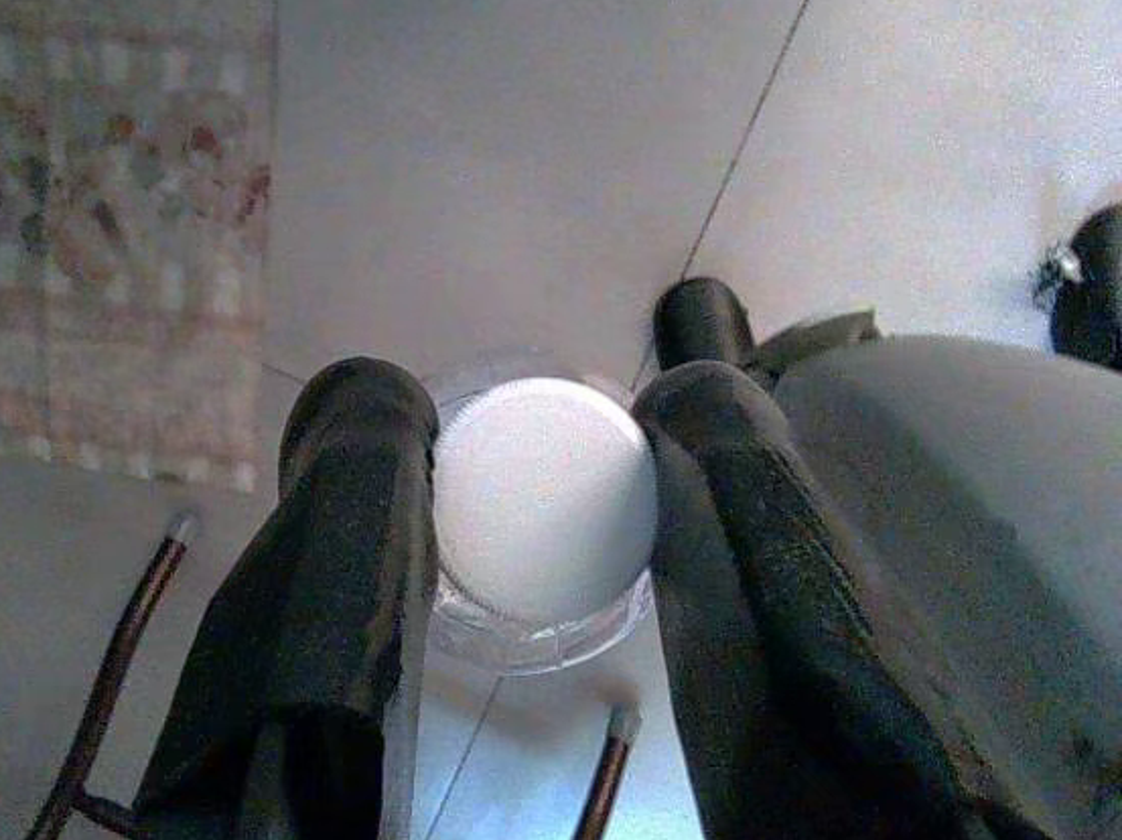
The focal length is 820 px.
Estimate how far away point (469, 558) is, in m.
0.09
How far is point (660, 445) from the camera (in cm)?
9.2
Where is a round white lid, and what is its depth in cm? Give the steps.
Location: (538, 502)
Edges: (545, 378), (545, 621)
Size in the image = 621 − 378 = 243 px
Real size ≈ 2.7 cm
Depth = focal length × real size ÷ size in the image = 820 × 2.7 ÷ 243 = 9.1 cm
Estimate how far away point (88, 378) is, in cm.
69.7
